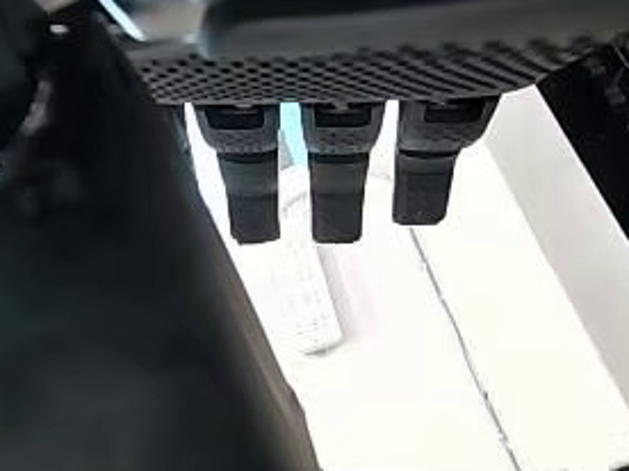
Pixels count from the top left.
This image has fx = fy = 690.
distance from camera to point column 217, row 62? 76 millimetres.
From this vantage point, how far off is point column 121, row 269? 53 millimetres.
What distance separates point column 409, row 183 from the camera? 167 millimetres.
what is distance of point column 64, row 117 to the camera 51 millimetres.
